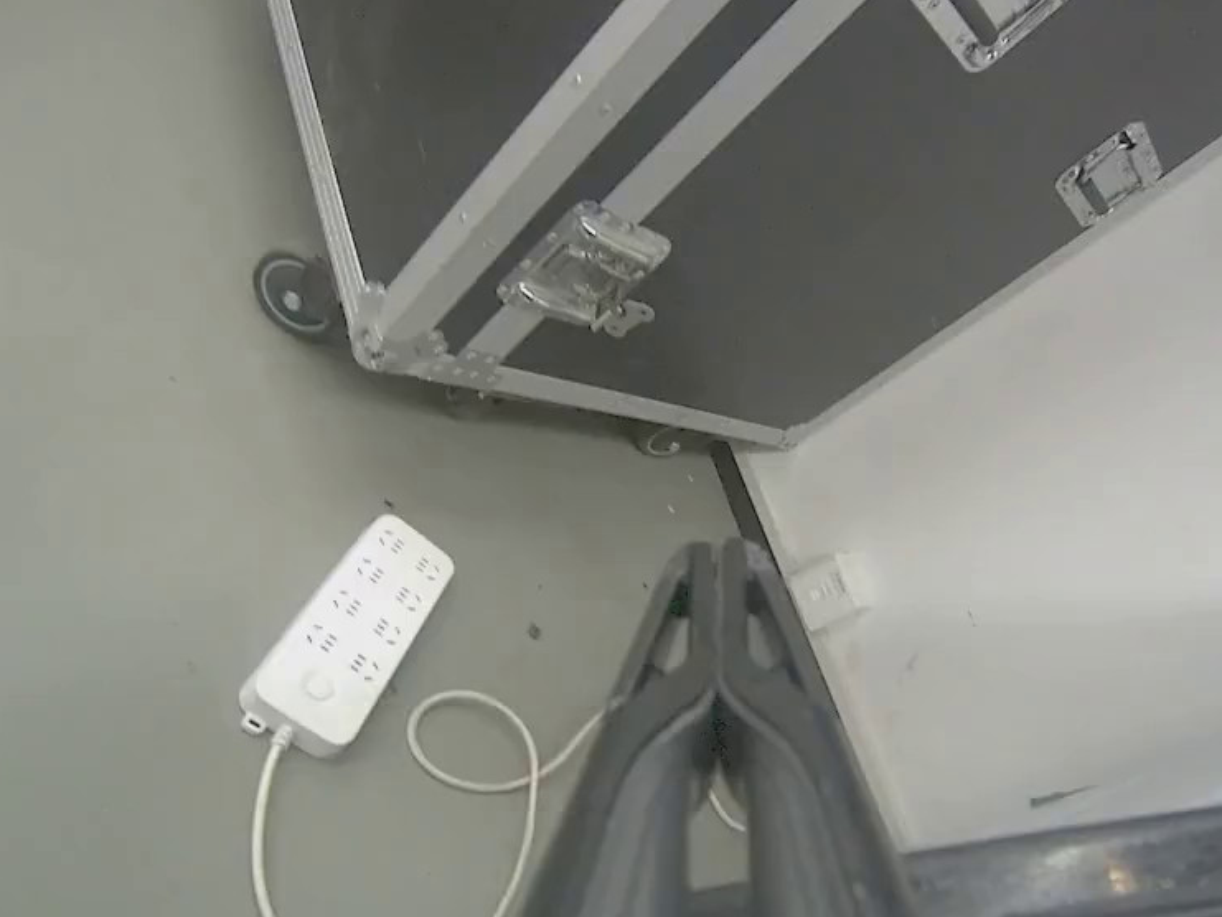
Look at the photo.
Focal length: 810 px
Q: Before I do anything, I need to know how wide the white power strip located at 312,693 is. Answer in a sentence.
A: It measures about 9.9 cm.
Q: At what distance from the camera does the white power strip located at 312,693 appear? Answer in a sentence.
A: I'd estimate 68.6 cm.
